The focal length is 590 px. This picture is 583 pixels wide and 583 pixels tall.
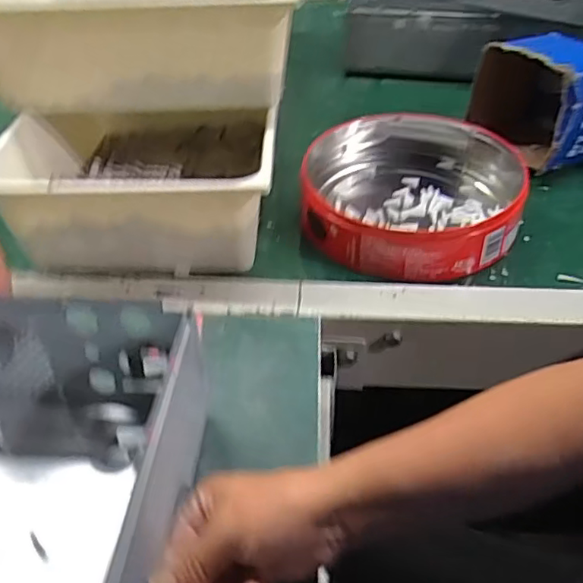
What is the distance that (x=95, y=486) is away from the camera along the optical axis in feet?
1.35

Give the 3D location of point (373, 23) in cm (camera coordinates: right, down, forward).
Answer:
(12.6, -41.4, 91.1)

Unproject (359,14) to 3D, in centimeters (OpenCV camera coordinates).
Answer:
(10.4, -42.4, 90.5)

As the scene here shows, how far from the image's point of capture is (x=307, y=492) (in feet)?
1.08

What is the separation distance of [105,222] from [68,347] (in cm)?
16.7

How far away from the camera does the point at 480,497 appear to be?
34.1cm

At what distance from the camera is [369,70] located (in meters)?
0.96

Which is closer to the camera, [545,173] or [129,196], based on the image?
[129,196]

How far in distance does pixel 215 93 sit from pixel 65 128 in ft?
1.03

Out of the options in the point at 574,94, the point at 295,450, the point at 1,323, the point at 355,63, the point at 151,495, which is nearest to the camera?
the point at 151,495

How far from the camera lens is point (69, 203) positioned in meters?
0.54

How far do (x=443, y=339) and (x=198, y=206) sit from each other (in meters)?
0.26

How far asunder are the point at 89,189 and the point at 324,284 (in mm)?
234

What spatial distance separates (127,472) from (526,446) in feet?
0.88

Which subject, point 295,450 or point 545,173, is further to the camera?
point 545,173

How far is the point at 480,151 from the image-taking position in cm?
75.7

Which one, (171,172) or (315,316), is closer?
(315,316)

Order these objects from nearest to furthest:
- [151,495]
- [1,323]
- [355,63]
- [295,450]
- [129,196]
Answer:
[151,495] → [1,323] → [295,450] → [129,196] → [355,63]

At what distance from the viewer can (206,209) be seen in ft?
1.79

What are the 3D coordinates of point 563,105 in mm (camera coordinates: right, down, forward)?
(311, -212, 675)

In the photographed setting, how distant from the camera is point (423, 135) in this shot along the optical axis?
0.79m

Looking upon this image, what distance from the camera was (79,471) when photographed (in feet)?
1.37

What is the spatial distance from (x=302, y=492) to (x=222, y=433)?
0.15m
